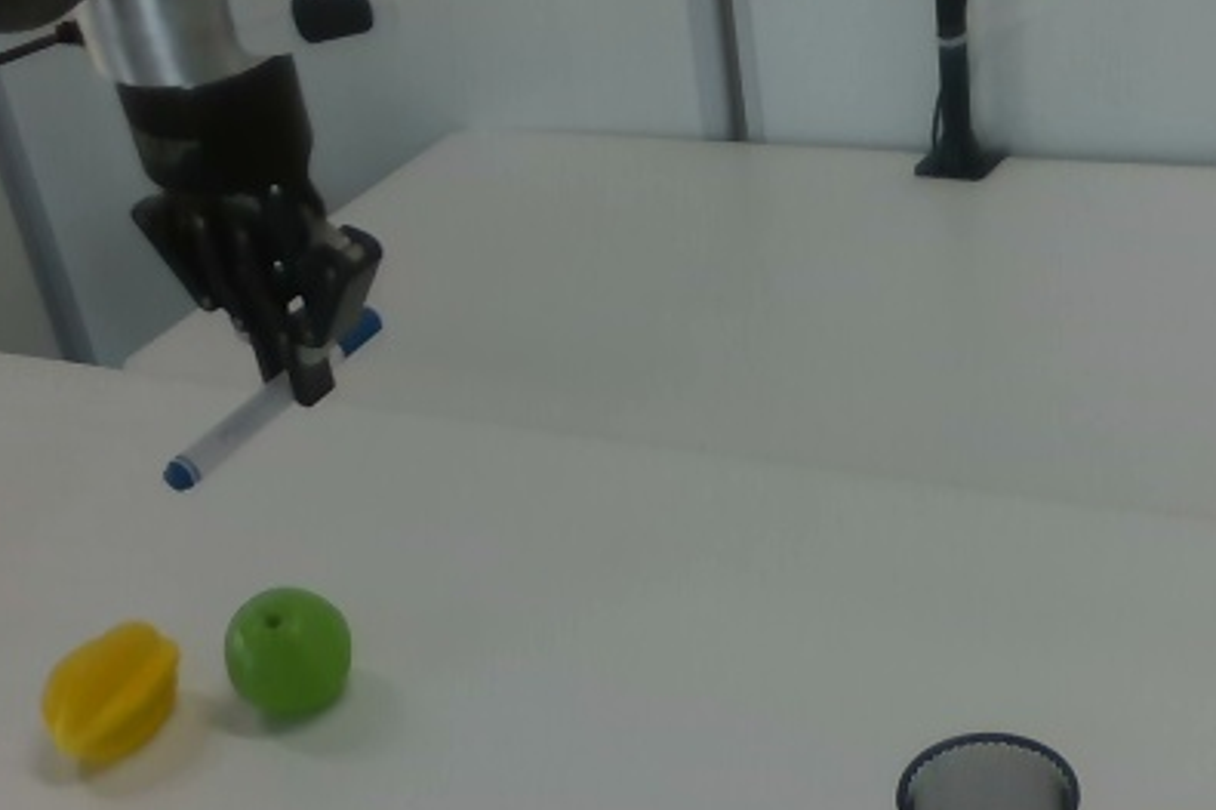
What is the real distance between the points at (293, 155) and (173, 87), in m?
0.058
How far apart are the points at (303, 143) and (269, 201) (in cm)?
2.9
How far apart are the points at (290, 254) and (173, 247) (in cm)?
7.6
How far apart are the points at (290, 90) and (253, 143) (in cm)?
2.9
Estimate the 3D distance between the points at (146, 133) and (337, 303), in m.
0.107
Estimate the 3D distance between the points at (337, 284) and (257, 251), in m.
0.041
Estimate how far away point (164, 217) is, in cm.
87.0
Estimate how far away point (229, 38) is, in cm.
75.1
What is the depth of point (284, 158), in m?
0.802
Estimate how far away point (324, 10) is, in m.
0.761
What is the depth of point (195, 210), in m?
0.838
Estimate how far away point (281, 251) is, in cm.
83.0
